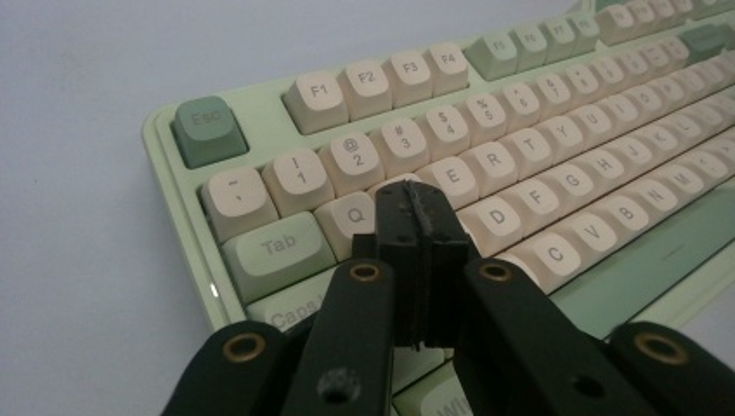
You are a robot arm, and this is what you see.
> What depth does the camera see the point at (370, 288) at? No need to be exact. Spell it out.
Seven centimetres
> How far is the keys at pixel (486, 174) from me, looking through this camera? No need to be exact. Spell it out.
Thirteen centimetres
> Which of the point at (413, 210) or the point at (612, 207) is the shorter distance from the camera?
The point at (413, 210)
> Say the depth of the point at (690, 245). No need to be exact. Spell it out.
Thirteen centimetres
